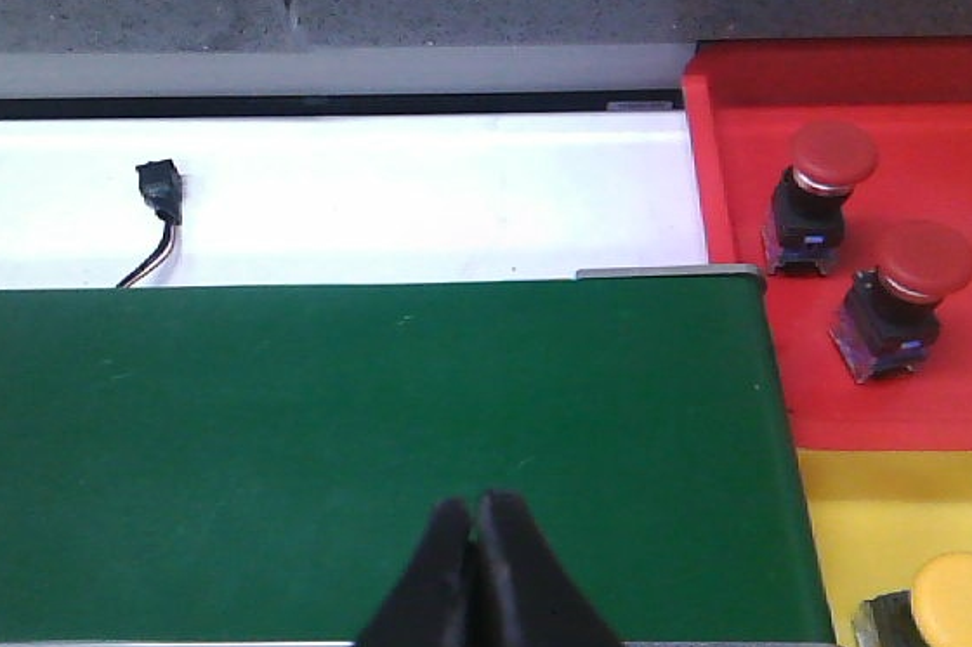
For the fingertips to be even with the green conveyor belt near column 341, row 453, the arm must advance 18.8 cm.
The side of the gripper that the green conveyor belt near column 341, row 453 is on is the left.
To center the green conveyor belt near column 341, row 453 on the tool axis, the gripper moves 5.4 cm to the left and 8.6 cm down.
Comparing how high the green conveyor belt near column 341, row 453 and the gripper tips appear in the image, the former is higher.
